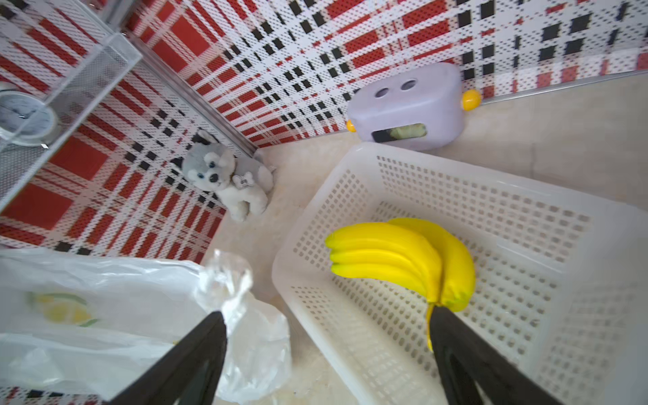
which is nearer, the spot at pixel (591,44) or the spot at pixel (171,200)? The spot at pixel (591,44)
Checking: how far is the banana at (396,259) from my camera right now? 30.8 cm
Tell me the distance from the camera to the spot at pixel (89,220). 52.8 cm
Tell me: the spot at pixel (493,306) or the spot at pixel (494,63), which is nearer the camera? The spot at pixel (493,306)
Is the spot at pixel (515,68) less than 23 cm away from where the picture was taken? No
